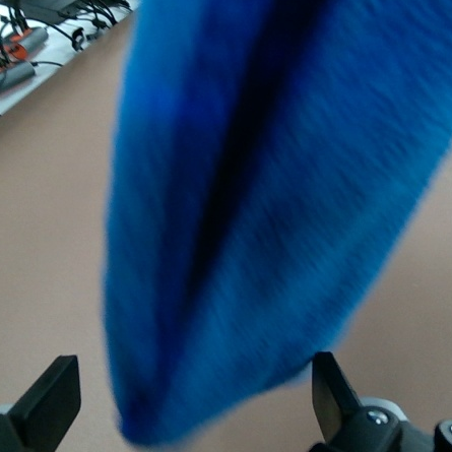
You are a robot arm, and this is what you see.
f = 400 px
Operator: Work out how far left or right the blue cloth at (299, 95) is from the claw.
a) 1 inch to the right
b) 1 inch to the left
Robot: a
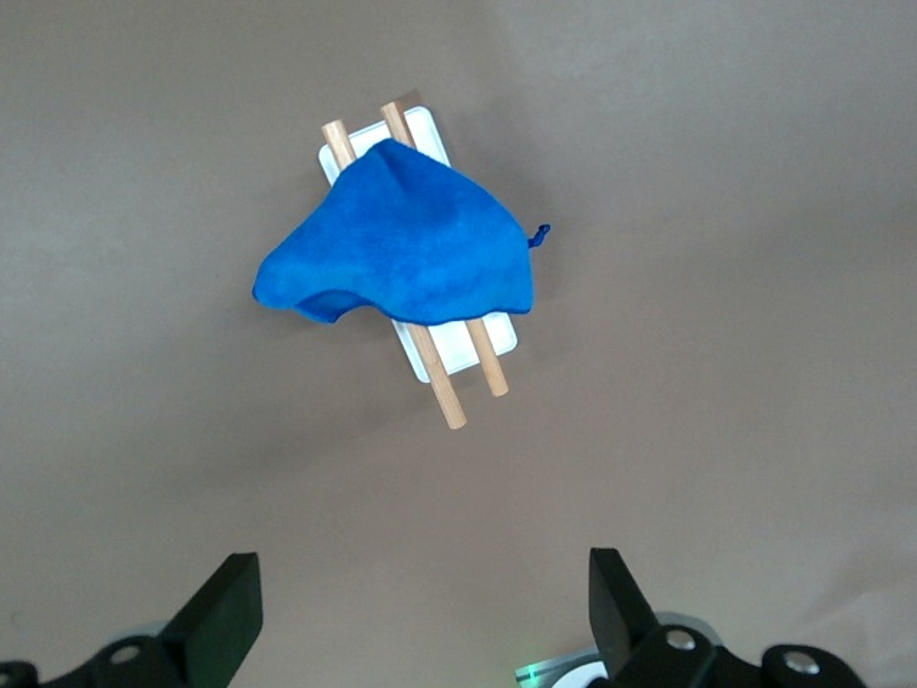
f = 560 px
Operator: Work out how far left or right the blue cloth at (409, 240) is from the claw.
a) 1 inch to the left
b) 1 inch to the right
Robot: a
